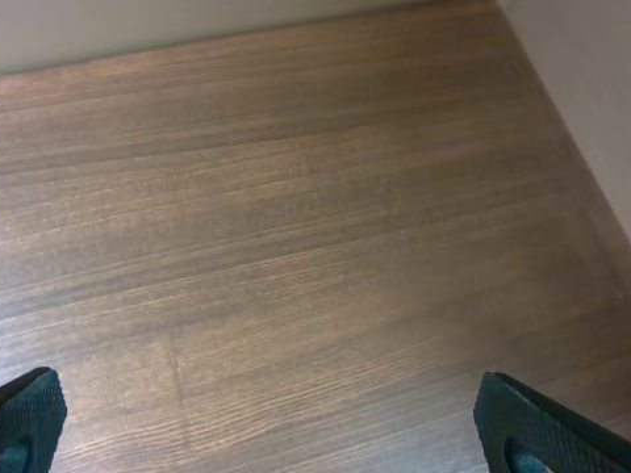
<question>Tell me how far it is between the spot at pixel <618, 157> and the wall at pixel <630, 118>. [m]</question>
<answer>0.040 meters</answer>
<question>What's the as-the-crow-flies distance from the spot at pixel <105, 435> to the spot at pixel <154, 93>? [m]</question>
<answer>0.316 meters</answer>
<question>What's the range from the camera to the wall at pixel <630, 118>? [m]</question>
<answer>0.458 meters</answer>
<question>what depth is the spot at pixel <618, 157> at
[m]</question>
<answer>0.479 meters</answer>
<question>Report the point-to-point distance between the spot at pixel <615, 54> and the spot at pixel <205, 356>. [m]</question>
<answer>0.492 meters</answer>
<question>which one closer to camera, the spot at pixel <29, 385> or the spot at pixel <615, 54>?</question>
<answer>the spot at pixel <29, 385></answer>
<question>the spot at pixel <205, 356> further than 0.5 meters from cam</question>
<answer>no</answer>
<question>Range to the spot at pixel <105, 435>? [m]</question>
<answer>0.319 meters</answer>
